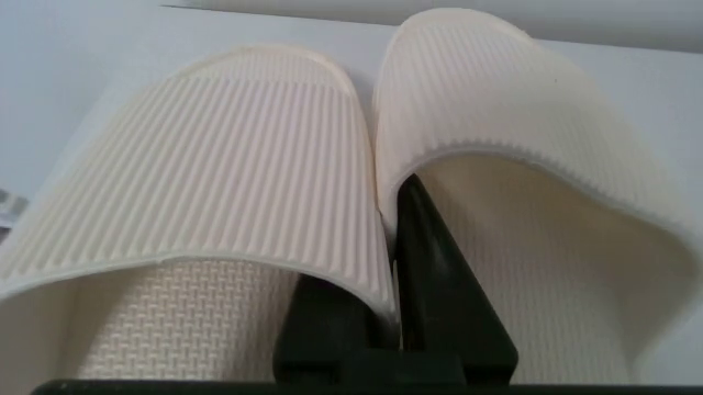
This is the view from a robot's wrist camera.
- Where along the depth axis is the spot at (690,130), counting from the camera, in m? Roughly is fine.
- 0.20 meters
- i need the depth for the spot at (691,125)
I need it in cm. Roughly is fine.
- 20 centimeters
